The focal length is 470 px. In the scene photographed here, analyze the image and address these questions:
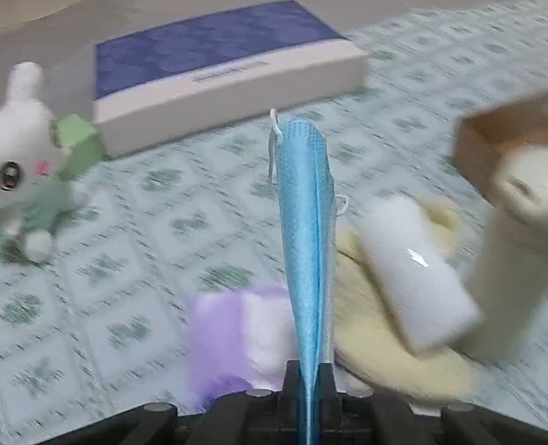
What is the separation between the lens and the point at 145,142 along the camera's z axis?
56.6 centimetres

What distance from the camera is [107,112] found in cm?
53.6

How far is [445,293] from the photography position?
319 millimetres

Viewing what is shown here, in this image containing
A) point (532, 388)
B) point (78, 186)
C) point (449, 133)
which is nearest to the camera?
point (532, 388)

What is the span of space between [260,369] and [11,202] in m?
0.305

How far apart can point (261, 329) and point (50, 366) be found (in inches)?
8.49

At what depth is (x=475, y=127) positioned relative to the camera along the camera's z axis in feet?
1.597

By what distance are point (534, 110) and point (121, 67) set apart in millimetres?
566

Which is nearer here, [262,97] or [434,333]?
[434,333]

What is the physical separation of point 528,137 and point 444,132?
118 millimetres

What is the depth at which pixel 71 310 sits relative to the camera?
16.19 inches

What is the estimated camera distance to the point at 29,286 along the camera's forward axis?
43.5 cm

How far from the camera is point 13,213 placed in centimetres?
42.0

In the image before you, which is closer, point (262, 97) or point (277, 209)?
point (277, 209)

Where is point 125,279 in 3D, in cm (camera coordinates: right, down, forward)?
(-14.5, 5.3, 43.4)

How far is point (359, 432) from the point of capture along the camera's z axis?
0.093 metres

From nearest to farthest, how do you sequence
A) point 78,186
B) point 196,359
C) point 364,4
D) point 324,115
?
point 196,359 → point 78,186 → point 324,115 → point 364,4

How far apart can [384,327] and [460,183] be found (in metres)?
0.230

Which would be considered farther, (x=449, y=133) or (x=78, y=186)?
(x=449, y=133)

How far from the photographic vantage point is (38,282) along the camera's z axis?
438 millimetres

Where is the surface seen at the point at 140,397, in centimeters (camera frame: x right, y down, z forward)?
(-11.0, 13.9, 34.7)

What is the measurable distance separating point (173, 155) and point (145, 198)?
2.94 inches

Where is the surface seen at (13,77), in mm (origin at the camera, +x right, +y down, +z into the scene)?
(-265, -151, 402)
